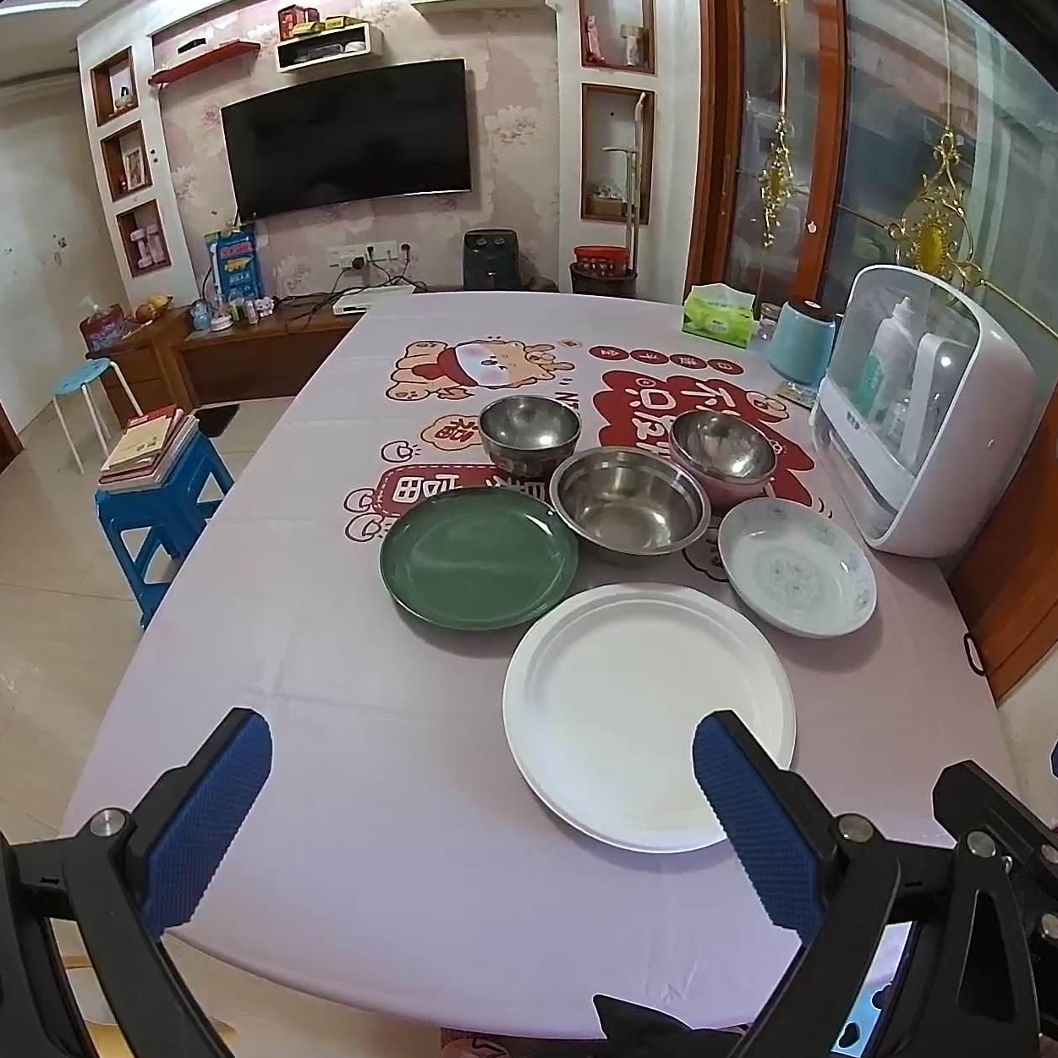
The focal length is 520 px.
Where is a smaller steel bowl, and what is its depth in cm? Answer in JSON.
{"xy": [532, 432], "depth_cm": 56.5}
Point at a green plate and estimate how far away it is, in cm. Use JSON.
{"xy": [471, 558], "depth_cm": 47.8}
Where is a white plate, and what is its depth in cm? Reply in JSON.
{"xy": [612, 681], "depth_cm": 38.9}
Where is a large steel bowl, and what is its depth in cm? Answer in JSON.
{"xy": [627, 501], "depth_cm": 52.0}
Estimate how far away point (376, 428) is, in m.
0.650
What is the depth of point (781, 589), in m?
0.440
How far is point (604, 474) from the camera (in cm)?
51.8
